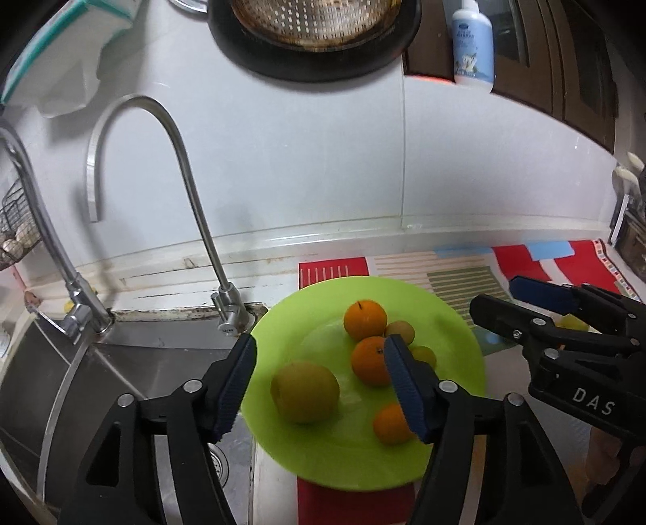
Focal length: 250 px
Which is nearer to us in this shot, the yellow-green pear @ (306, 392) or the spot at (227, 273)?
The yellow-green pear @ (306, 392)

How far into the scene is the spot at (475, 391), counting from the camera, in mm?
~159 mm

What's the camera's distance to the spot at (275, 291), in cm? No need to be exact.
~31 cm

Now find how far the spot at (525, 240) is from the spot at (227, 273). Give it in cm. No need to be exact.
~49 cm

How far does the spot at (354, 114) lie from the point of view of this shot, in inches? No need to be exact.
~9 in

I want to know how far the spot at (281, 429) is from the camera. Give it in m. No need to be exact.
~0.16 m

